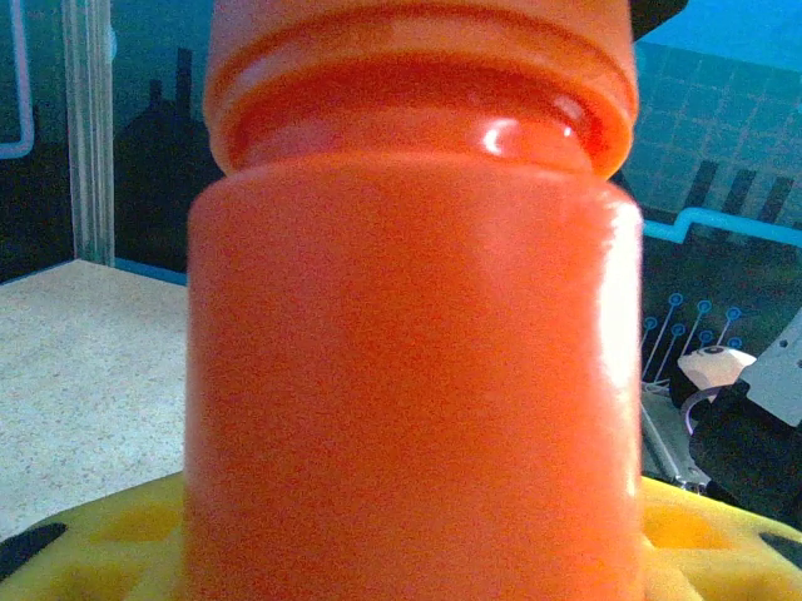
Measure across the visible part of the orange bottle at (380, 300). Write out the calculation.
True span ~ 4.8 cm
Edges: (191, 300), (638, 300)
Span in pixels = 638 - 191 = 447 px
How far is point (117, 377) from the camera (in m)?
0.458
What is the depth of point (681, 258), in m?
0.610
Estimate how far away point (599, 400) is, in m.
0.049
